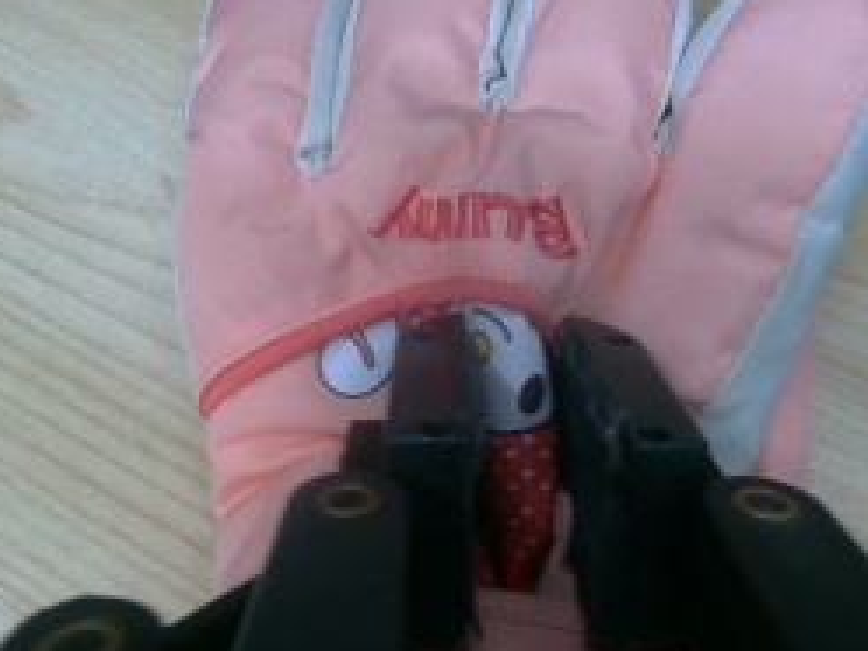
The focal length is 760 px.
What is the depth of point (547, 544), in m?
0.092
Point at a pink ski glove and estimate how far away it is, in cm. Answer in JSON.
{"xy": [481, 134], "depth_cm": 10.2}
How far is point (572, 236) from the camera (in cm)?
10.2
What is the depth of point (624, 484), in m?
0.074
